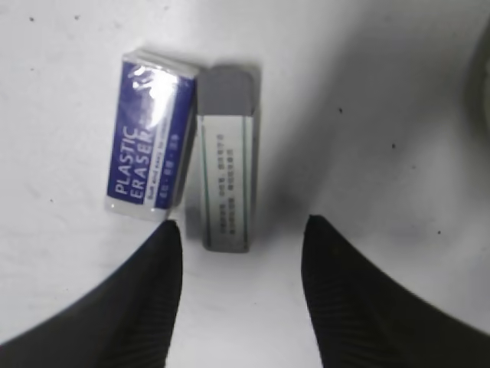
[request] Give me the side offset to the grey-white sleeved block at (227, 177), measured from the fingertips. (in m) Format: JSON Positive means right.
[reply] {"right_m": -0.004}
